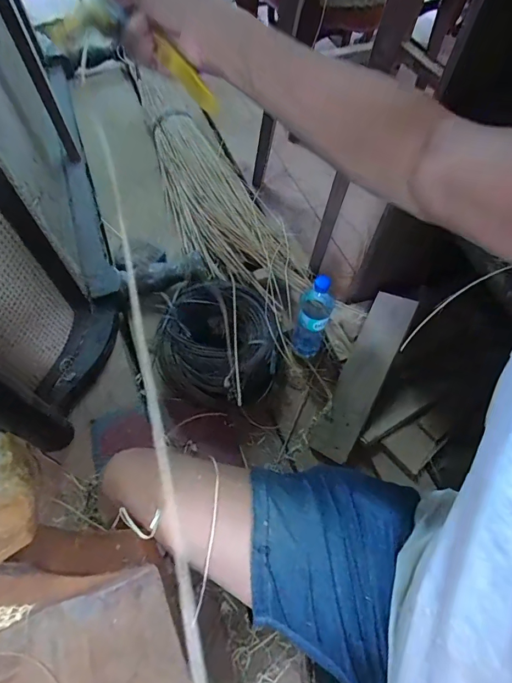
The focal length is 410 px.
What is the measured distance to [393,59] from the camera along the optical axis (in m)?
1.13

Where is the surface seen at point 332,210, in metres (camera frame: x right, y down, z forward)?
(0.197, -0.337, 1.044)

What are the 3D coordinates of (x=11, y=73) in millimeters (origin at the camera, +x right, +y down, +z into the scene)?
(-615, -674, 1018)

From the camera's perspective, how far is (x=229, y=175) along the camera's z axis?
125.8 centimetres

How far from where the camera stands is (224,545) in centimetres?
42.8

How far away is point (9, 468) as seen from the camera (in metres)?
0.17

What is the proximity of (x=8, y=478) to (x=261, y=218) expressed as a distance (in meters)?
1.12

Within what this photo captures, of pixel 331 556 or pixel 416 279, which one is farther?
pixel 416 279

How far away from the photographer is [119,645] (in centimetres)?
37.1

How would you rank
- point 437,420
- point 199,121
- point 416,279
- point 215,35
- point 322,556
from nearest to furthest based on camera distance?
point 215,35, point 322,556, point 437,420, point 416,279, point 199,121

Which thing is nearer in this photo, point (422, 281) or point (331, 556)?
point (331, 556)

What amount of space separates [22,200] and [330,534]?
2.501ft

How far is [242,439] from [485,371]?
0.54 metres

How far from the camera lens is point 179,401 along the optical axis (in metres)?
0.96

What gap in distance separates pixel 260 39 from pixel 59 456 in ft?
2.83

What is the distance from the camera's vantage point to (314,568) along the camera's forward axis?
40.7cm

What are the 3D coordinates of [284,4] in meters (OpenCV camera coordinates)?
(0.079, -0.931, 1.119)

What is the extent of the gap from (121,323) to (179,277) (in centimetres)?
19.3

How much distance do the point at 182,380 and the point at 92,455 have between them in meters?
0.26

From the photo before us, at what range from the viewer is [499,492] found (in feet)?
0.84

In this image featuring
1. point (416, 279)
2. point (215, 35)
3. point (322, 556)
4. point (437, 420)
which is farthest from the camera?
point (416, 279)

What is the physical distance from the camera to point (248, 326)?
0.91 m
